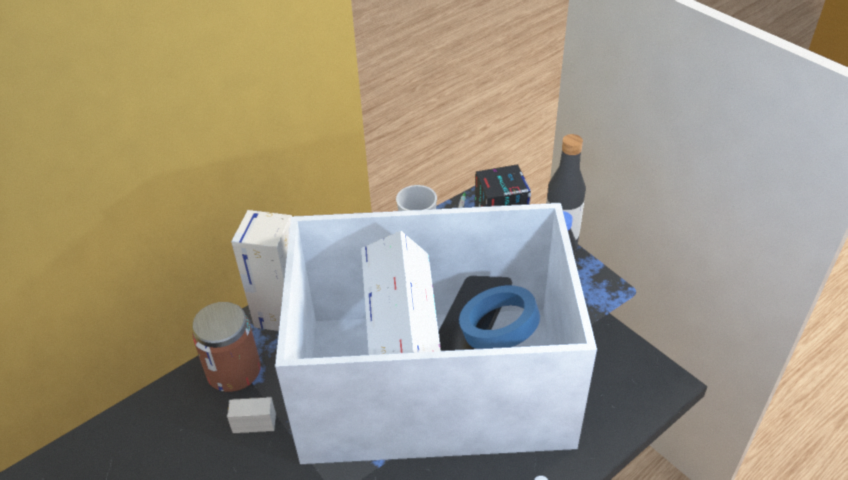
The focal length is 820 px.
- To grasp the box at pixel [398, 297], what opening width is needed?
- about 9.3 centimetres
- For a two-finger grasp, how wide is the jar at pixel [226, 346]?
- about 7.8 centimetres
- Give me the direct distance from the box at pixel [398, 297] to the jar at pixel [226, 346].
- about 26.6 centimetres
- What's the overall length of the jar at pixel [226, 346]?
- about 13.1 centimetres
